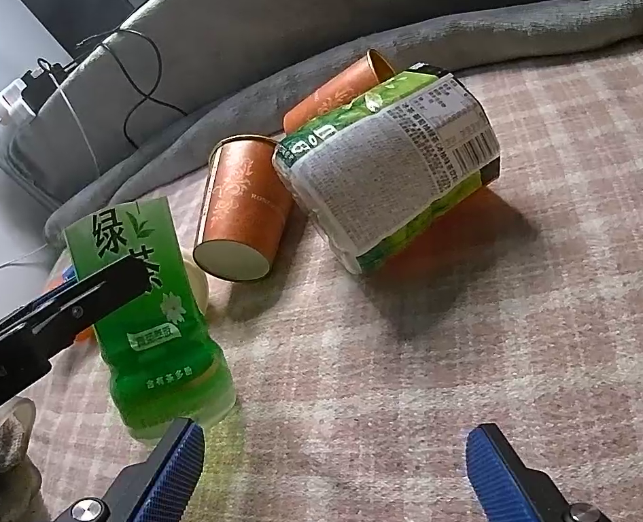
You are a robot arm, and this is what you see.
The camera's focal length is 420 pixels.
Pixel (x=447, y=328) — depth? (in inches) About 7.4 in.
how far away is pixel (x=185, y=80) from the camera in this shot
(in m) 0.437 m from the camera.
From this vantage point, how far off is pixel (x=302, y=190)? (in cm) About 18.9 cm from the camera.
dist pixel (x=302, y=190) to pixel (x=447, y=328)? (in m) roughly 0.092 m
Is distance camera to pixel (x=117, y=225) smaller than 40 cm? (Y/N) Y
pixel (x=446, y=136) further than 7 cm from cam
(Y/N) Y
